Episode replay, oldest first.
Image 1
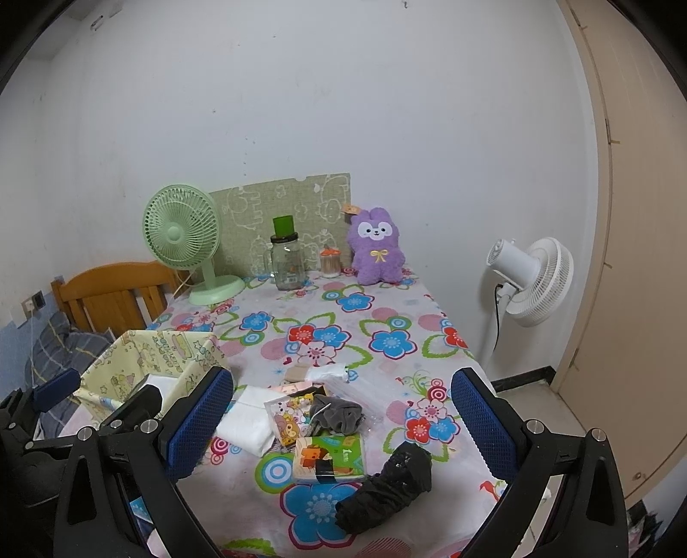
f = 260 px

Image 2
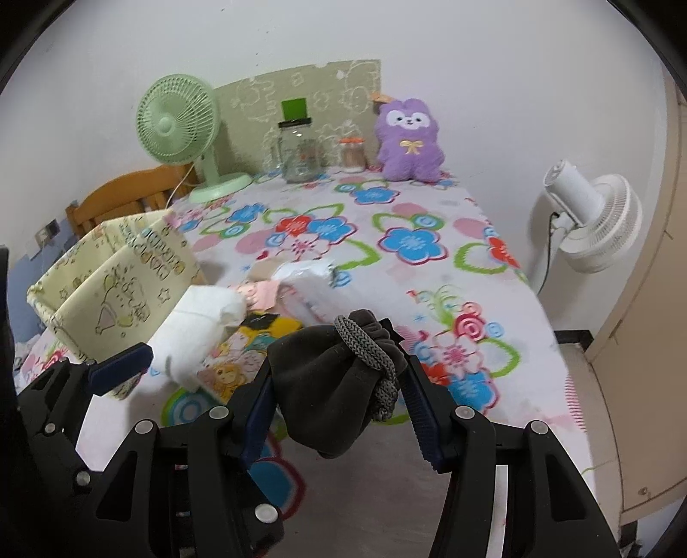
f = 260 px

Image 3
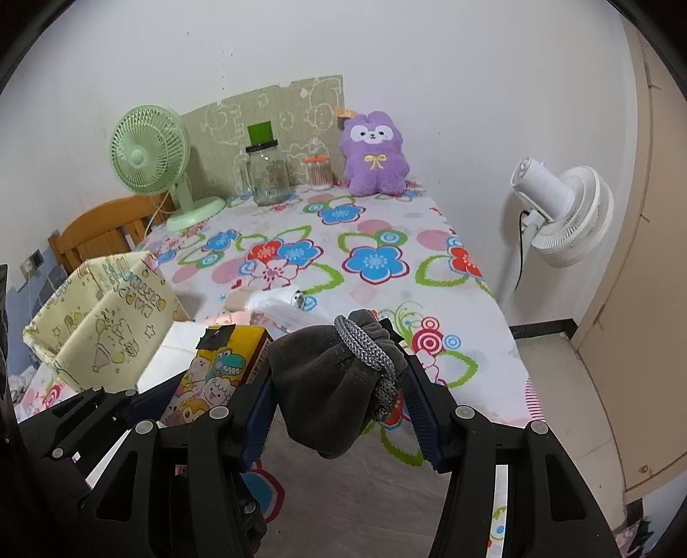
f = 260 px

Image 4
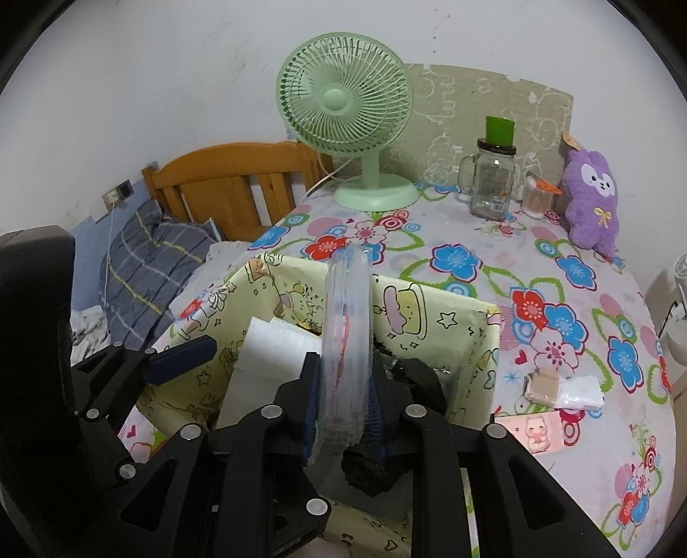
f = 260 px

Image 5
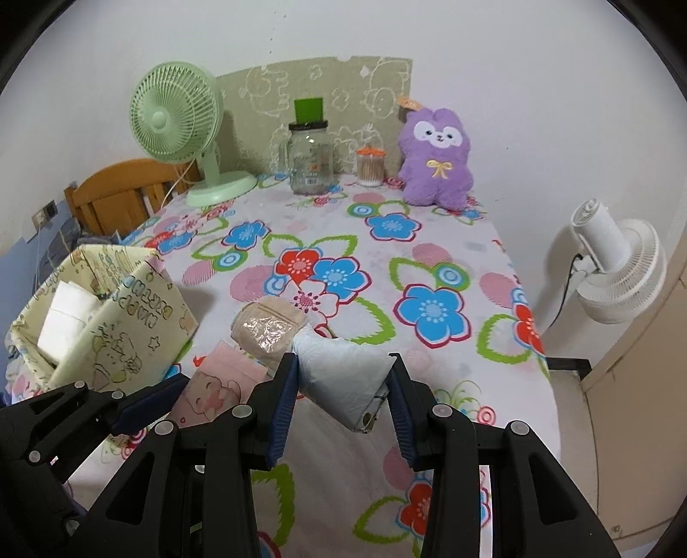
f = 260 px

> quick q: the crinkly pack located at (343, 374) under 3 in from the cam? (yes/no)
No
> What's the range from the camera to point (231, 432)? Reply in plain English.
From the lens, point (231, 432) is about 2.6 in away.
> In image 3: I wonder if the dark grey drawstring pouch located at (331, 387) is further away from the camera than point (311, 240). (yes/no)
No
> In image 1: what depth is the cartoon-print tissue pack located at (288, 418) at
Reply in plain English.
Looking through the camera, the cartoon-print tissue pack located at (288, 418) is about 10.2 in away.
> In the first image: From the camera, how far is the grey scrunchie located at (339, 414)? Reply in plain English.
The grey scrunchie located at (339, 414) has a depth from the camera of 9.4 in.
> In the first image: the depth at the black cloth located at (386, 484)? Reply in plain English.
The distance between the lens and the black cloth located at (386, 484) is 7.5 in.
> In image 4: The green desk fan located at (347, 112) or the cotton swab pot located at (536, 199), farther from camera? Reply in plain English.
Between the green desk fan located at (347, 112) and the cotton swab pot located at (536, 199), the one lying at greater depth is the cotton swab pot.
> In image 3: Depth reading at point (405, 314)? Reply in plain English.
In camera coordinates, point (405, 314) has a depth of 9.8 in.
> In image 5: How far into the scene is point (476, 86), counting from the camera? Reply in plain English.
Along the camera's viewing axis, point (476, 86) is 14.3 in out.
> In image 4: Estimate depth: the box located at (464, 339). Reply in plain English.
The box located at (464, 339) has a depth from the camera of 6.7 in.
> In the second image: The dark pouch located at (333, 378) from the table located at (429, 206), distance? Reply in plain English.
The 3D distance between the dark pouch located at (333, 378) and the table located at (429, 206) comes to 14.1 in.
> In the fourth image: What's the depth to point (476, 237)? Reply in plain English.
Seen from the camera, point (476, 237) lies at a depth of 14.9 in.
